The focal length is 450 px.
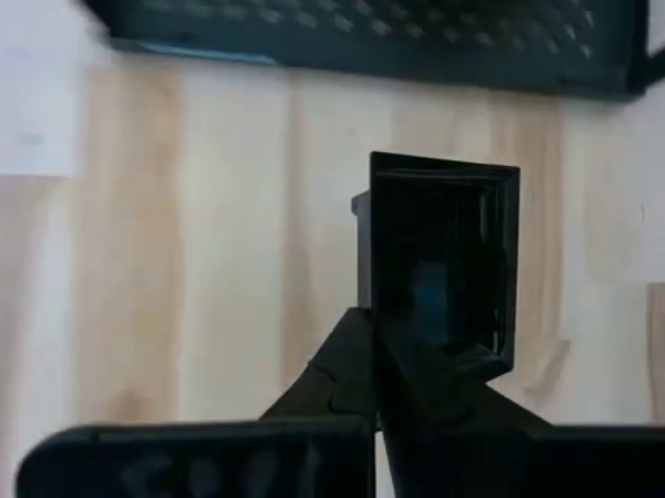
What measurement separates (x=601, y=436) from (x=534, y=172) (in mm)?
184

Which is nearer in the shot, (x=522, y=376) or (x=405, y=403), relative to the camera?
(x=405, y=403)

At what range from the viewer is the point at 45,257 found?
0.613 feet

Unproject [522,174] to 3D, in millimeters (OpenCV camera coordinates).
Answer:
(85, -33, 198)

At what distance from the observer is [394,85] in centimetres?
19.6

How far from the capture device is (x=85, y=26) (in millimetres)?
190

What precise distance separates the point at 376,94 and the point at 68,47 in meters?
0.132

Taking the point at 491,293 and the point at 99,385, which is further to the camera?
the point at 99,385

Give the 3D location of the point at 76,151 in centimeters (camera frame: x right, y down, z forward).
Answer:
(-10.7, -4.1, 18.8)

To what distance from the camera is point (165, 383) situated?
188mm

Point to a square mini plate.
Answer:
(445, 256)

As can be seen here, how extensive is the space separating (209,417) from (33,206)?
0.115m

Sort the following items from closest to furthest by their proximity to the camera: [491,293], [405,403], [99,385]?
[405,403] < [491,293] < [99,385]

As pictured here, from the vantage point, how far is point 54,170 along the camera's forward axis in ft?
0.616

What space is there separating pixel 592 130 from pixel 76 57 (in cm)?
22.7

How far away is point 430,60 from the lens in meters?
0.196

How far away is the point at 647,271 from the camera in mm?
201

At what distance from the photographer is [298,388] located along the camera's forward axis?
69 mm
